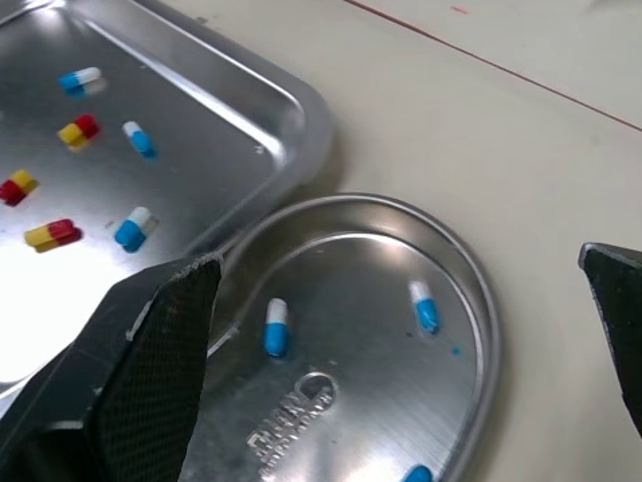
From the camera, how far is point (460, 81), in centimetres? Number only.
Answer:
26.6
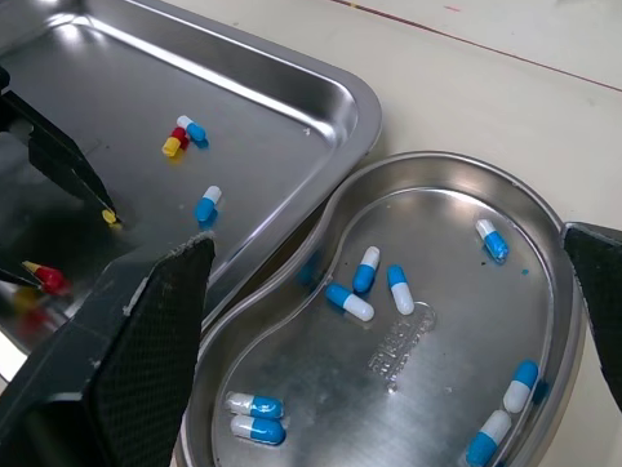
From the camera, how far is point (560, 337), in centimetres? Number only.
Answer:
18.0
